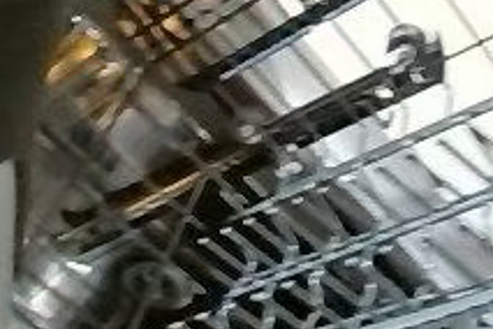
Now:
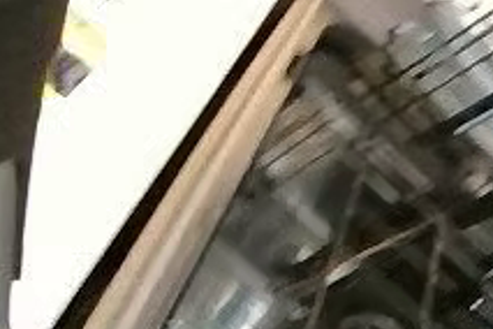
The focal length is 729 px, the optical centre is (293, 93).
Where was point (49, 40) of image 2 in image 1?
on the gripper
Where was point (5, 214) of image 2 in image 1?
on the gripper
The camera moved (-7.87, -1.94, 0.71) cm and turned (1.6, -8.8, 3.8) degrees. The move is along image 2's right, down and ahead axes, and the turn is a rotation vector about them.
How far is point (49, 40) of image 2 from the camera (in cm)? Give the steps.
In image 1: it moves with the camera, so can't triangulate
Depth by eye ≈ 6.4 cm
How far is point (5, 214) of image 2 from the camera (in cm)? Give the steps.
In image 1: it moves with the camera, so can't triangulate
Depth by eye ≈ 7.0 cm
